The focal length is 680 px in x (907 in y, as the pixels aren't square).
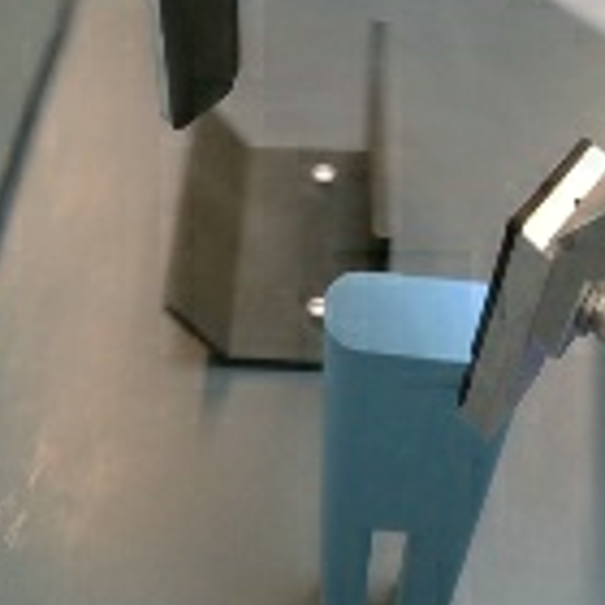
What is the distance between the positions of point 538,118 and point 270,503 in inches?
10.34

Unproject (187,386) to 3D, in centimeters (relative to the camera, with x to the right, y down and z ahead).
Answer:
(-5.9, 3.3, 34.4)

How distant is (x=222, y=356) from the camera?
0.346 metres

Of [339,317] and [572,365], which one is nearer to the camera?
[339,317]

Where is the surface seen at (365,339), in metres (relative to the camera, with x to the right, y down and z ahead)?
(0.016, 0.007, 0.170)

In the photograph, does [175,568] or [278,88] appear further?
[278,88]

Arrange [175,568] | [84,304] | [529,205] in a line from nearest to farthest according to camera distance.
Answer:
[529,205] < [175,568] < [84,304]

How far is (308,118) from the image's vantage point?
0.444m

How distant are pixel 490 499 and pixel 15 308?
261mm

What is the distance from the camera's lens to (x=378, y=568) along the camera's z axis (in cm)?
29.7

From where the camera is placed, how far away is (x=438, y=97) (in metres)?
0.453

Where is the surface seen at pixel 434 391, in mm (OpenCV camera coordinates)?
(34, 17, 175)

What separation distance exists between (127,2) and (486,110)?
26.7 cm

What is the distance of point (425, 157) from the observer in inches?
16.75

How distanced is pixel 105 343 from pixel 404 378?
0.226m

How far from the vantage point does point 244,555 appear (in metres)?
0.300

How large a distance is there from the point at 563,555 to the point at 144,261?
0.246m

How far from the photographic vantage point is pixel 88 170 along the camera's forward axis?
1.386 ft

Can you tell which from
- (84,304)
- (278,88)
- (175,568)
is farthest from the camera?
(278,88)

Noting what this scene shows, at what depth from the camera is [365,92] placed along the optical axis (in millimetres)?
456

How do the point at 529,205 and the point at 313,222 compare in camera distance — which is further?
the point at 313,222

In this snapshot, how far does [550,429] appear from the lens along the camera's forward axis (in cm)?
33.1

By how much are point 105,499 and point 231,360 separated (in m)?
0.081
